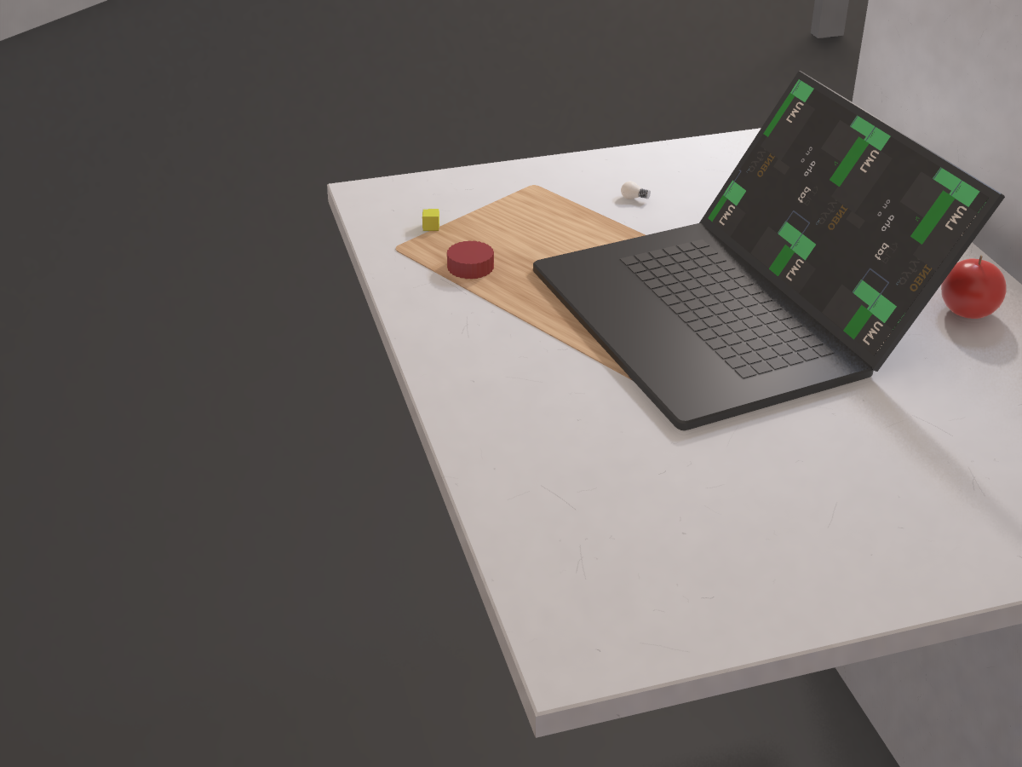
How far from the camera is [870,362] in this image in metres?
1.346

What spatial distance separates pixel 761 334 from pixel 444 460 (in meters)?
0.383

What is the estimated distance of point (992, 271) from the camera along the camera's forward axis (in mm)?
1411

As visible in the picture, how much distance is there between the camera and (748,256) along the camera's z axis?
4.983 ft

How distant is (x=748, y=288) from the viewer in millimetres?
1468

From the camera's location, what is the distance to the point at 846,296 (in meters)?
1.393

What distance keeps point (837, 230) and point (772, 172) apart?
136 mm

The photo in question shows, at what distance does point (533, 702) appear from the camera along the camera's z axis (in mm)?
1001

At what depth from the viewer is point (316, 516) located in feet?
8.394

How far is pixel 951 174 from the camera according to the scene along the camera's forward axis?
4.365 ft

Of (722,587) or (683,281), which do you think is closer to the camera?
(722,587)

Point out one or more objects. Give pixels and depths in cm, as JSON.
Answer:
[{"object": "block", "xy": [431, 220], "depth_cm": 159.3}, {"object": "bulb", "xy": [634, 191], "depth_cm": 165.7}]

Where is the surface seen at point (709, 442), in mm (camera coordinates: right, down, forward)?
(191, 57, 1263)

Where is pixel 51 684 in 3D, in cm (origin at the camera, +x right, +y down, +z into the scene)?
(-77.3, 50.7, 220.9)

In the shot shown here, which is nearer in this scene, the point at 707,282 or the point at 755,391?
the point at 755,391

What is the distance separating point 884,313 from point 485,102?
2981 mm

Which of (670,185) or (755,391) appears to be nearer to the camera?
(755,391)

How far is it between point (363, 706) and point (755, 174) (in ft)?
3.720
